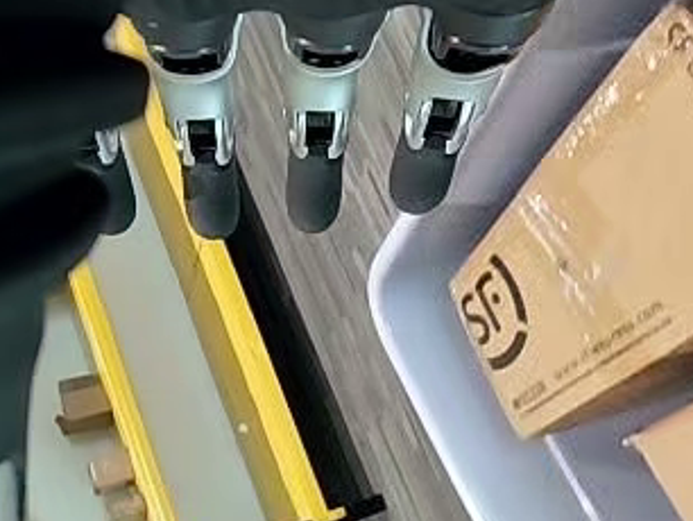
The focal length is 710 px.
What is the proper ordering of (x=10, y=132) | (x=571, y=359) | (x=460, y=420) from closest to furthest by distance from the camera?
(x=10, y=132) → (x=571, y=359) → (x=460, y=420)

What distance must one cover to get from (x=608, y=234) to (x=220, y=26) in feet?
0.998

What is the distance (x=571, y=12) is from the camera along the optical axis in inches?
13.23

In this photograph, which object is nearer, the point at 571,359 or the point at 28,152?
the point at 28,152

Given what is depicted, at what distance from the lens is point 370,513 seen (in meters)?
1.498

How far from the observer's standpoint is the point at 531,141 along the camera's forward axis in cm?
42.4

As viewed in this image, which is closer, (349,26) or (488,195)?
(349,26)

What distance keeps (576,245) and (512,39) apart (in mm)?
310

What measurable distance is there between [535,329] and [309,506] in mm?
1150

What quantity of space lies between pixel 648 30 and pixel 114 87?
0.321 metres

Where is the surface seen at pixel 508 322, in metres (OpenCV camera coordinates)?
(0.107, 0.042, 0.478)

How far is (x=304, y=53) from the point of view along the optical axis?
0.458ft

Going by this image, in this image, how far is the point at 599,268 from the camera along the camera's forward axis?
395 millimetres

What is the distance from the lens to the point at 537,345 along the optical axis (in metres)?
0.458

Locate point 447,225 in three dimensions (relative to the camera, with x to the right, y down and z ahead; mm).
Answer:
(68, -23, 495)

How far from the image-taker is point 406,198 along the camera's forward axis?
0.179 metres

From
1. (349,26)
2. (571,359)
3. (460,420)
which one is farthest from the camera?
(460,420)

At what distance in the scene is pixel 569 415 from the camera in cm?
45.3

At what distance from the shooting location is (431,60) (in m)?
0.138

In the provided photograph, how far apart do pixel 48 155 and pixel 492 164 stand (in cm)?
39.9

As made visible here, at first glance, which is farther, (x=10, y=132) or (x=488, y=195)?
(x=488, y=195)

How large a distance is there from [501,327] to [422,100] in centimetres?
35.8

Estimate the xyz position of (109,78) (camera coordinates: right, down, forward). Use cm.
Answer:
(-2.0, -1.5, 6.1)
